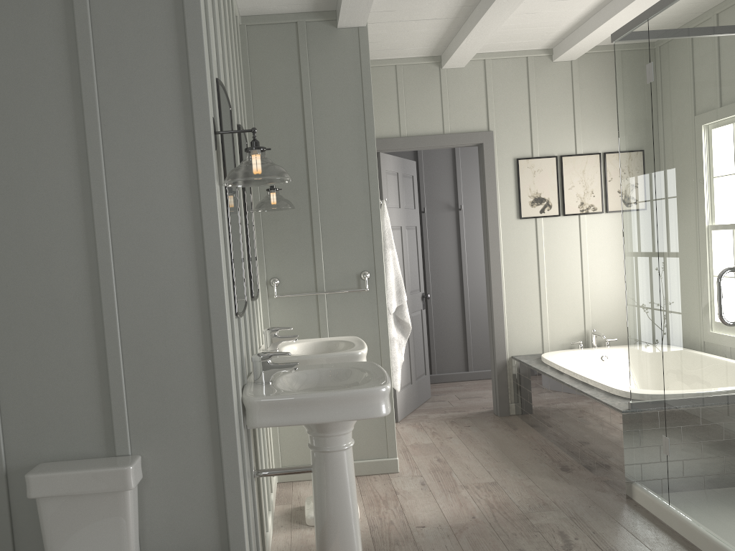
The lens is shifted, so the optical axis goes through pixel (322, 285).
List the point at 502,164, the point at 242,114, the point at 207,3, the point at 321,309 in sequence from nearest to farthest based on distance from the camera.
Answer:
the point at 207,3, the point at 242,114, the point at 321,309, the point at 502,164

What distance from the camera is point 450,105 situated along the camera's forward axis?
4801 mm

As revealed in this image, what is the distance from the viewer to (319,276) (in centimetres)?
380

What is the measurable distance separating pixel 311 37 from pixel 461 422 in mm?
2959

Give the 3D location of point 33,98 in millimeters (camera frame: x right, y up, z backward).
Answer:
(-903, 583, -1979)

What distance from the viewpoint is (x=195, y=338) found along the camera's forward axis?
204cm

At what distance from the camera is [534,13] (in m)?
4.02

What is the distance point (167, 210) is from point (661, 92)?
2.21 m

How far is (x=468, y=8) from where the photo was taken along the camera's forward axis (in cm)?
384

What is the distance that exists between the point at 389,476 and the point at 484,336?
9.08 ft

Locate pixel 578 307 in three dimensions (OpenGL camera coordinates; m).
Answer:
(1.98, -0.17, -4.92)

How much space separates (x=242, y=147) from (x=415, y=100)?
2.20 meters

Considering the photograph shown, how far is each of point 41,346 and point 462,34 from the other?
11.0ft

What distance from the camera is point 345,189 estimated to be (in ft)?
12.4

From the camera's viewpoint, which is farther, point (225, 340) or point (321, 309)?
point (321, 309)

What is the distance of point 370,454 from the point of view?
12.7ft

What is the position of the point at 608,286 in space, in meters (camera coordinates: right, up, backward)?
(2.21, -0.01, -4.92)

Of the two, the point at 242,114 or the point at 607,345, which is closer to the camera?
the point at 242,114

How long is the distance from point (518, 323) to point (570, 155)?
4.40 ft

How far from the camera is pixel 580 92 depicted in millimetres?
4831

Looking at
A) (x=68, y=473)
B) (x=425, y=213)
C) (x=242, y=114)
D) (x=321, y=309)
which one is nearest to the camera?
(x=68, y=473)

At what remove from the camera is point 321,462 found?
244 cm

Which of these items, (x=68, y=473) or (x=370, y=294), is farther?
(x=370, y=294)
